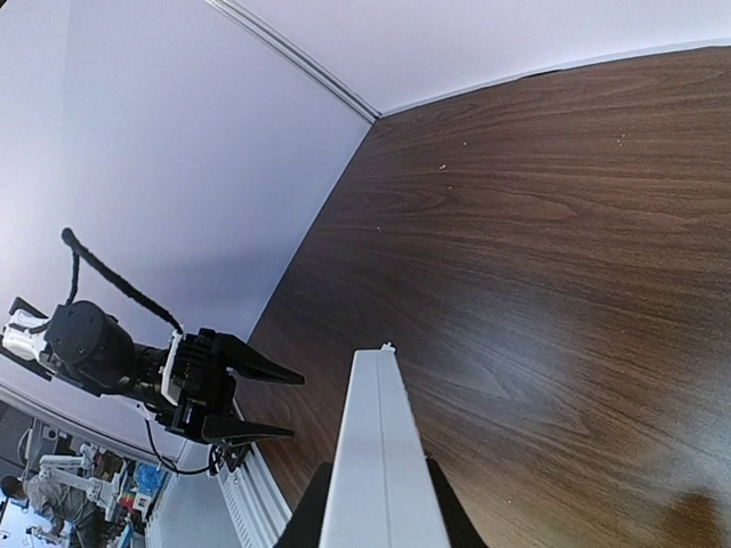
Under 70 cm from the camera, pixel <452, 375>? yep
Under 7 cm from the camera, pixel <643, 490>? nope
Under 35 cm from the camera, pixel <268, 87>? nope
